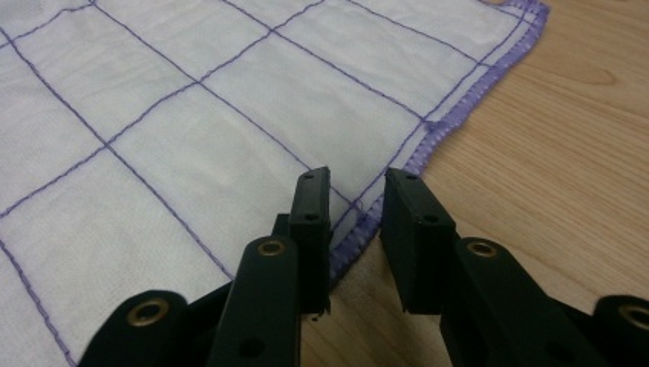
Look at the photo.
Prompt: What's the camera depth reading for the surface at <510, 54>?
Response: ~153 millimeters.

Prompt: What's the camera depth reading for the surface at <256, 250>?
Response: ~69 millimeters.

Prompt: What's the camera depth reading for the surface at <63, 63>?
Response: ~161 millimeters.

Prompt: What's the camera depth reading for the surface at <576, 257>?
Response: ~104 millimeters.

Prompt: What's the camera depth reading for the surface at <129, 224>?
Response: ~116 millimeters.

Prompt: What's the camera depth reading for the surface at <104, 253>?
Response: ~110 millimeters.

Prompt: Please report the distance between the lens and the surface at <239, 150>.
Response: ~127 millimeters.

Prompt: I need the actual distance from the surface at <63, 63> to the surface at <104, 253>, not the on-screen one.
Response: ~110 millimeters.

